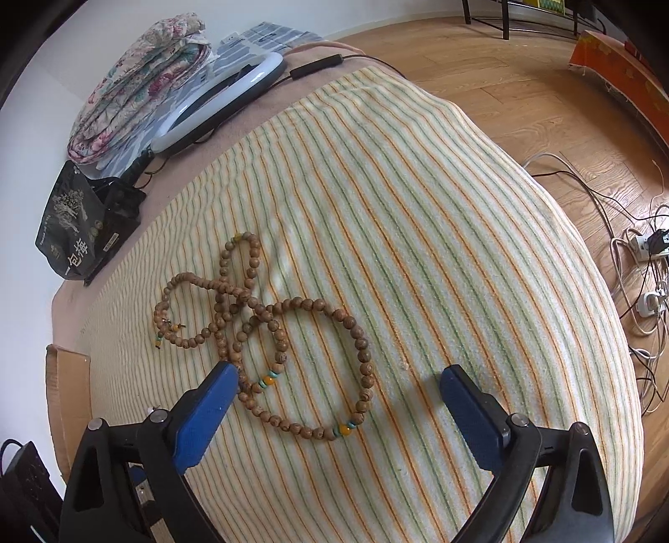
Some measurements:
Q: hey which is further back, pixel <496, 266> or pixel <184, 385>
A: Pixel <184, 385>.
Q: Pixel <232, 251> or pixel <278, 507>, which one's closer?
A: Pixel <278, 507>.
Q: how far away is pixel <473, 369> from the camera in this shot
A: 10.7 centimeters.
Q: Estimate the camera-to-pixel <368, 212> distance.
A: 14.7 centimeters.
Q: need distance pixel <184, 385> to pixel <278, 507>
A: 11.0 centimeters.
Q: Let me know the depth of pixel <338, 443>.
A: 11.7 centimeters.
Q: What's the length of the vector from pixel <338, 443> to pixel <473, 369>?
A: 7.8 centimeters.
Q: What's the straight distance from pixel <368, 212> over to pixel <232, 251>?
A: 10.1 centimeters.
